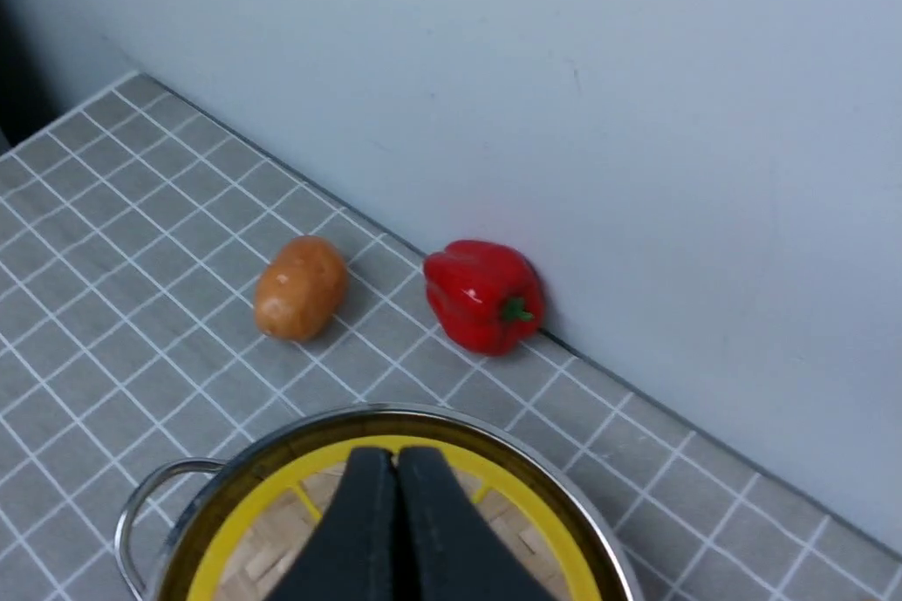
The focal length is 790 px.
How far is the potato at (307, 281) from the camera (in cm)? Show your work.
True size ≈ 8.5 cm
Opposite edges: (266, 334), (334, 247)
Size in pixels = √((334 − 266)² + (334 − 247)²) = 110 px
Depth = focal length × true size / size in pixels = 790 × 8.5 / 110 = 61.0 cm
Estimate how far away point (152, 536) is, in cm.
54.8
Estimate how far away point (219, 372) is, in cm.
61.8
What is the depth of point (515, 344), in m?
0.61
